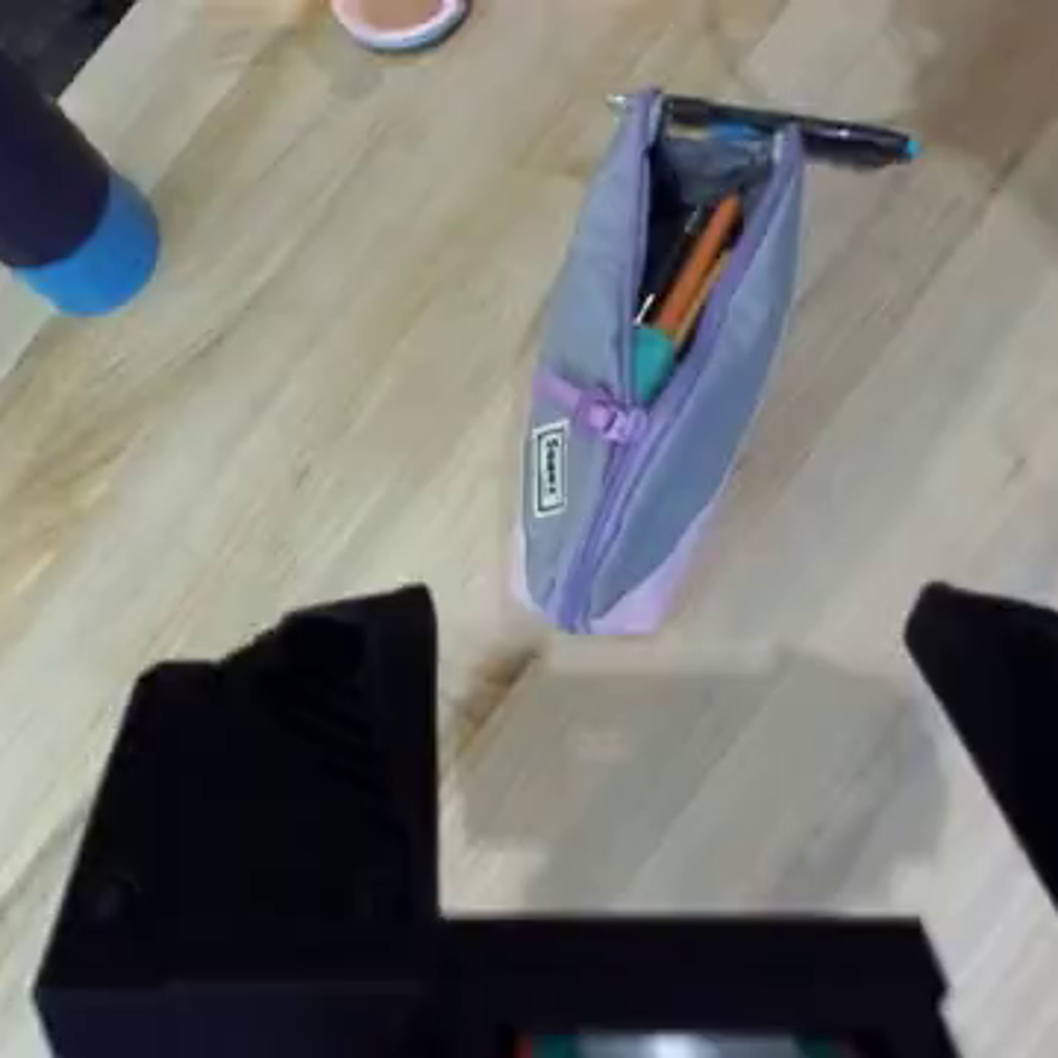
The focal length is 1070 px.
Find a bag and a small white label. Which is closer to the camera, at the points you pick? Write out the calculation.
Bag: at (630, 456), depth ≈ 40.6 cm
Small white label: at (551, 436), depth ≈ 45.4 cm
Compare the depths: 40.6 < 45.4
Answer: bag
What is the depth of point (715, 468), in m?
0.44
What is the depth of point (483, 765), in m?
0.48
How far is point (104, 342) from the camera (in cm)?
56.8
